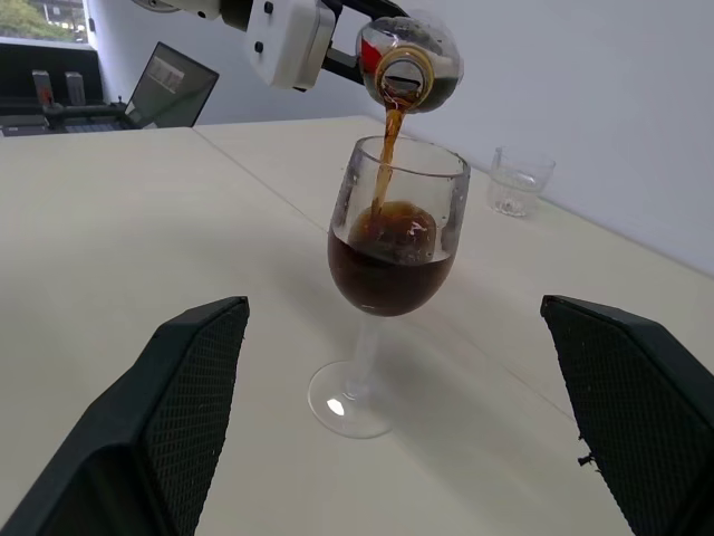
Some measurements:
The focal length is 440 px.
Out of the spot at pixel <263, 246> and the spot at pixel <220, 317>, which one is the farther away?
The spot at pixel <263, 246> is farther.

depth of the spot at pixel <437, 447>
Looks like 28.7 centimeters.

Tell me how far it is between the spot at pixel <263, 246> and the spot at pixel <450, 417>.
About 24.9 centimeters.

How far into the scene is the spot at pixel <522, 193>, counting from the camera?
Around 61.1 centimeters.

